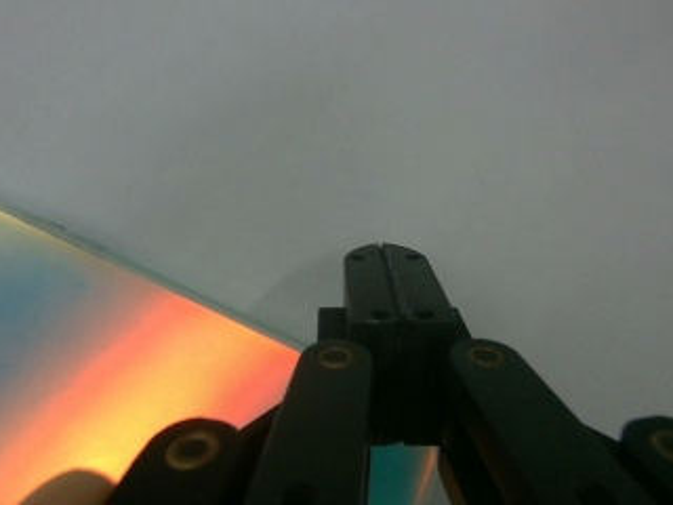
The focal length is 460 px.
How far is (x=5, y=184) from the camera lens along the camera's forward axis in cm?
12.7

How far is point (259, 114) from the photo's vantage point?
0.14 metres

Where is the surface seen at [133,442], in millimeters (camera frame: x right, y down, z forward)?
(-38, 36, 86)

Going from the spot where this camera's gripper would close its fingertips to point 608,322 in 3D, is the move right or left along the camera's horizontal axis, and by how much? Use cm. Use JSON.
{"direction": "right", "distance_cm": 5.6}

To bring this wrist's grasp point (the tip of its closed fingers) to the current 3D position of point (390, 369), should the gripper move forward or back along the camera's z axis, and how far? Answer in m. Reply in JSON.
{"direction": "back", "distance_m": 0.037}

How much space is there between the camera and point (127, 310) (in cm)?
11.4

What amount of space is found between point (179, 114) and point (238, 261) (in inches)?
2.01

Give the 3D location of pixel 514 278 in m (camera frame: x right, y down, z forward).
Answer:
(0.046, 0.007, 0.117)

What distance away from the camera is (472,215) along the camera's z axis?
123 mm

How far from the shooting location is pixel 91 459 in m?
0.09

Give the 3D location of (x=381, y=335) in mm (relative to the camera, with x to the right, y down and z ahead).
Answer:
(7, 14, 75)

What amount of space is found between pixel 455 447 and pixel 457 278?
5.2cm

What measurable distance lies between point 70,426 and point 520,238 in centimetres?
11.9

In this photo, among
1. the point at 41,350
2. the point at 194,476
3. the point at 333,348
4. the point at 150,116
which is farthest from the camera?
the point at 150,116

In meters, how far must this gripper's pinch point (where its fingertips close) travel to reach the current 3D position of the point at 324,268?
0.02

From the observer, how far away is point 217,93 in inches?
5.45

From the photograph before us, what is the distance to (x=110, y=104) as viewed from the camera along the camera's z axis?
0.14 metres

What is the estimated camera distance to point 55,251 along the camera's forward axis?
12.0 centimetres

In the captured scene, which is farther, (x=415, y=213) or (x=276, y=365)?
(x=415, y=213)

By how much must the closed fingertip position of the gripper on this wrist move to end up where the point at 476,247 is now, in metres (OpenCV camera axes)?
(0.025, -0.009, 0.007)

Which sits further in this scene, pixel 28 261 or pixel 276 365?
pixel 28 261

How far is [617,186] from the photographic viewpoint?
4.96 inches

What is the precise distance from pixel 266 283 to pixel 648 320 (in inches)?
3.81

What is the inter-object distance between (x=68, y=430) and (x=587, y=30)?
0.615 ft

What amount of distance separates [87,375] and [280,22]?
0.12 metres

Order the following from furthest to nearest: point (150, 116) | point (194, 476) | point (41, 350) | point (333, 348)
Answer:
1. point (150, 116)
2. point (41, 350)
3. point (333, 348)
4. point (194, 476)

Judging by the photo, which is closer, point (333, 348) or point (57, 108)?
point (333, 348)
